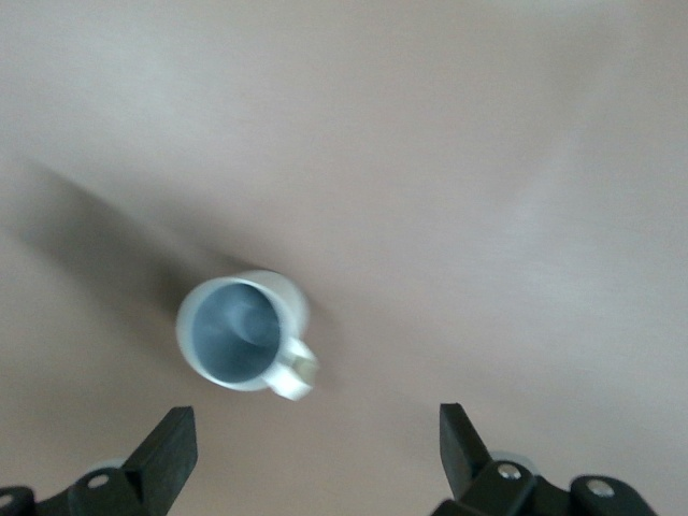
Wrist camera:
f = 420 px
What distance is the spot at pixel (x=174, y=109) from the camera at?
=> Approximately 38.2 centimeters
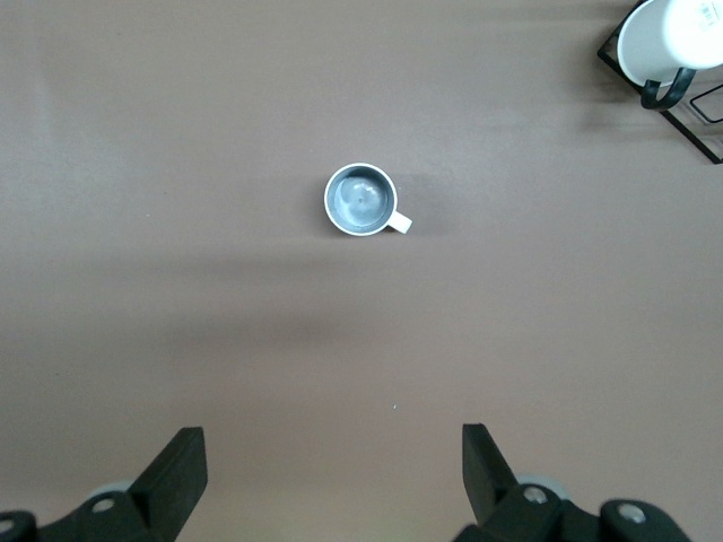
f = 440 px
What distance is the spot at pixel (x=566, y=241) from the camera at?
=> Approximately 59.0 centimeters
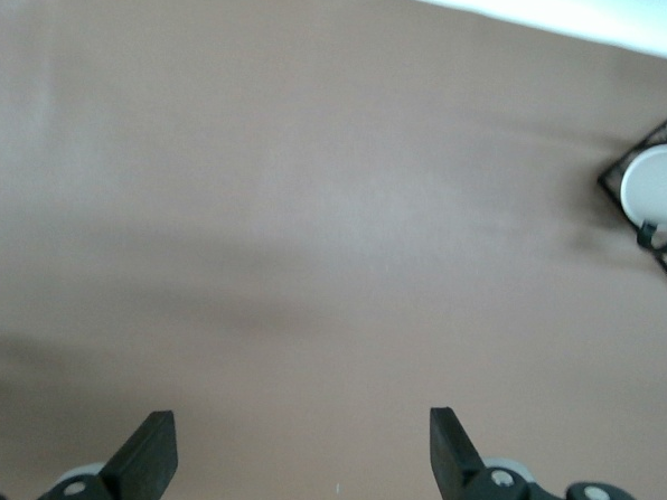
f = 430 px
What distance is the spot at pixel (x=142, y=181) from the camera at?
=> Approximately 55.1 centimeters
